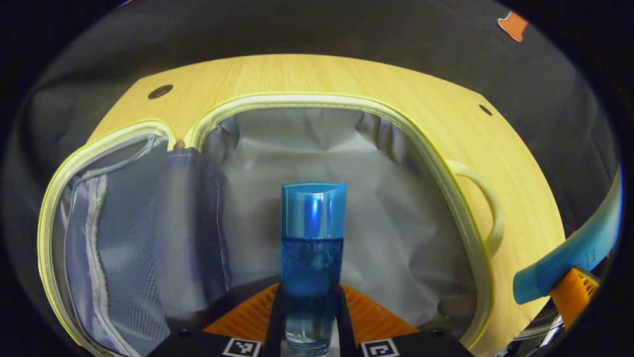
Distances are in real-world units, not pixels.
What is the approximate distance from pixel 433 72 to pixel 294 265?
707mm

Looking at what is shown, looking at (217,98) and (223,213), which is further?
(217,98)

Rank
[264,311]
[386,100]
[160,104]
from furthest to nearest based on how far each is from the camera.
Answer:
[386,100] > [160,104] > [264,311]

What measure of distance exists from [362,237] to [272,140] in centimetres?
14.9

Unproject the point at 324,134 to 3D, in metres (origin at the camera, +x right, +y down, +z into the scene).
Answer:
(0.009, -0.057, 0.231)

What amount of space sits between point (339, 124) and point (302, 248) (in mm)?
166

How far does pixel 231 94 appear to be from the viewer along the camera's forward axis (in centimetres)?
30.2

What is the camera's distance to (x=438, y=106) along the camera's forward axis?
1.325 ft

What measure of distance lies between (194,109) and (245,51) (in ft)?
0.84

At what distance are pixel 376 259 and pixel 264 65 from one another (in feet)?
1.47

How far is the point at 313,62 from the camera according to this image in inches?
16.24

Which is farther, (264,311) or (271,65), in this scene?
(271,65)

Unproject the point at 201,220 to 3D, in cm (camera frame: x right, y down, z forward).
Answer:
(-7.8, 3.0, 12.1)

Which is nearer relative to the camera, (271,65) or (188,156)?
(188,156)

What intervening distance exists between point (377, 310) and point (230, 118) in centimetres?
21.2

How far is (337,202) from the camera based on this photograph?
0.369 feet

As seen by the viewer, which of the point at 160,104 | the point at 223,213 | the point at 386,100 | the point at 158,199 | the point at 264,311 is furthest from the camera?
the point at 386,100

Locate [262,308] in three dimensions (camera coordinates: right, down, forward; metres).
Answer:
(-0.029, 0.079, 0.087)

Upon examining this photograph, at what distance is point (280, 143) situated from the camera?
228 millimetres

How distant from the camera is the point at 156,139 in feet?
0.51

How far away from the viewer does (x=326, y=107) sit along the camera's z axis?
0.677ft

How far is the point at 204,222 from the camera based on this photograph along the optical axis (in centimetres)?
12.5

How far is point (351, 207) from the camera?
0.20m
